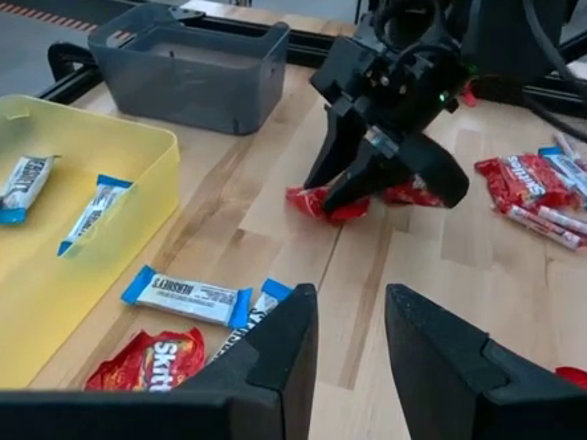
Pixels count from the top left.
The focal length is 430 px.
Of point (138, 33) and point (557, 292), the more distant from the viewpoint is point (138, 33).
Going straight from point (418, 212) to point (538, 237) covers 11.0cm.
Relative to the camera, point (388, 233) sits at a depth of 37.8cm.
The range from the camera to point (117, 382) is 26.9cm.
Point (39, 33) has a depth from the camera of 276.2cm.
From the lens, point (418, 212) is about 39.8cm away.
